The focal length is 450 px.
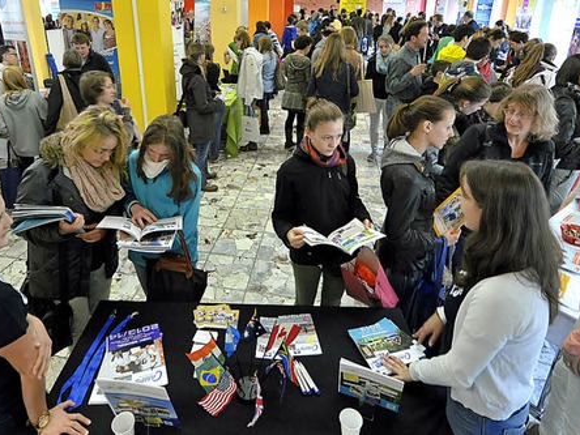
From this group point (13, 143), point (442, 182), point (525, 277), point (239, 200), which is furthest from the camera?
point (239, 200)

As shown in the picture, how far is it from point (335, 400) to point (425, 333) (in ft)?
1.75

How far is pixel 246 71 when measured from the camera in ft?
20.2

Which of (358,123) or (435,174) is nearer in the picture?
(435,174)

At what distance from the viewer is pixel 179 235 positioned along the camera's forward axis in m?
2.30

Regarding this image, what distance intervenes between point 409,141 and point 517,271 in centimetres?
119

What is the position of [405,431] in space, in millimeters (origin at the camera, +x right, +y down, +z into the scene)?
(394, 728, 1509)

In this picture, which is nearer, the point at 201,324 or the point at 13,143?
the point at 201,324

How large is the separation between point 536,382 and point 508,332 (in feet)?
6.01

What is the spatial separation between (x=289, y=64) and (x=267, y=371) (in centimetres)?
496

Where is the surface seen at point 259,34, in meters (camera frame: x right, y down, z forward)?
(-0.58, -3.48, 8.51)

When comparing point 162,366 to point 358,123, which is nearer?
point 162,366

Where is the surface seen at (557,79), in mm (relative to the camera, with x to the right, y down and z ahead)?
(2201, -1140, 3630)

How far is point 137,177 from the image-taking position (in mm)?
2367

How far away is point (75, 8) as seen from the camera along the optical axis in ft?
18.8

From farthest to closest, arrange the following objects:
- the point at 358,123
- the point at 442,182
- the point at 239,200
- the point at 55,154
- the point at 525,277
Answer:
the point at 358,123, the point at 239,200, the point at 442,182, the point at 55,154, the point at 525,277

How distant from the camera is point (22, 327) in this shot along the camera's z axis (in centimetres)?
137

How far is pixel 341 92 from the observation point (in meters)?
5.49

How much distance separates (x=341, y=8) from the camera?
67.0 ft

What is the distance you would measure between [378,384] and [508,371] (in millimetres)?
413

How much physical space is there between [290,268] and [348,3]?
20.1 meters

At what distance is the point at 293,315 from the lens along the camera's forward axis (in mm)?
2012

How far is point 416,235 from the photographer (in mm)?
2342
